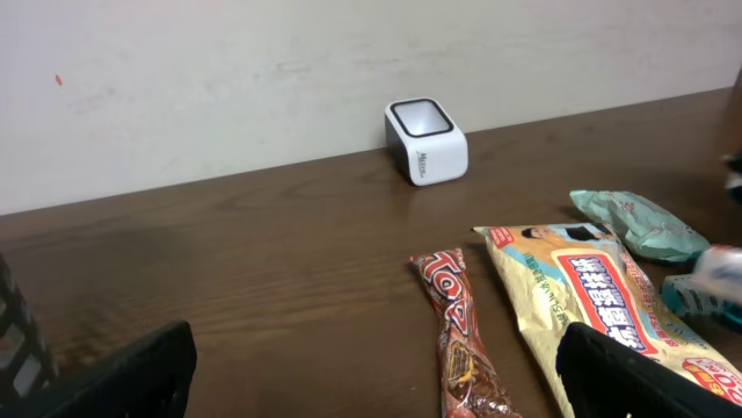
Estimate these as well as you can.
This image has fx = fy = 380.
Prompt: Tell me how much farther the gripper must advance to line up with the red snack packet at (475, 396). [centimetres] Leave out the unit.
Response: 8.9

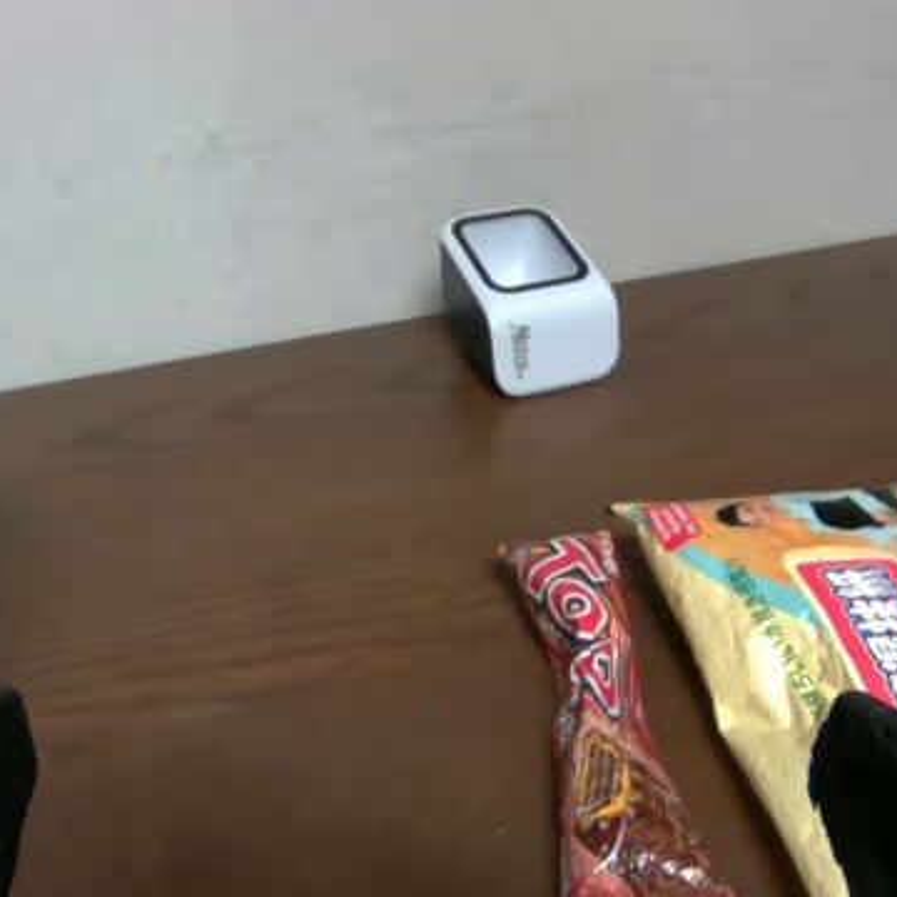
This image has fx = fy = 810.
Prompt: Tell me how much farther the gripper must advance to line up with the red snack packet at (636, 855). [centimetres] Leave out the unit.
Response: 8.7

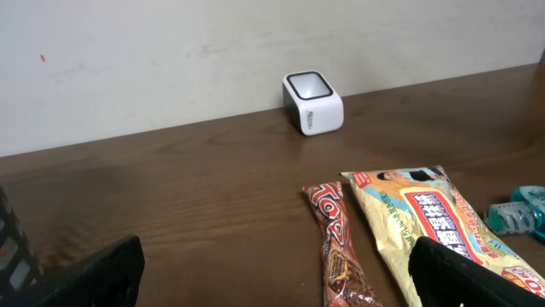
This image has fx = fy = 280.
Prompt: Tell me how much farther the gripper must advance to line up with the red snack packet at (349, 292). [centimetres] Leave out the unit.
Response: 8.7

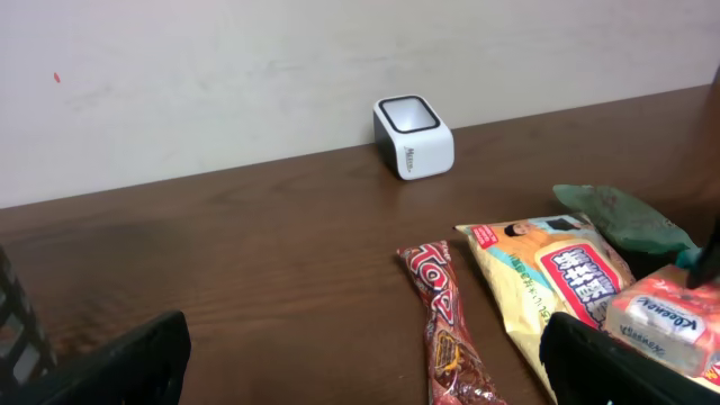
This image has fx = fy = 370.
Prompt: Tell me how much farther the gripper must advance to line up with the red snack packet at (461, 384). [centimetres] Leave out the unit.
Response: 8.9

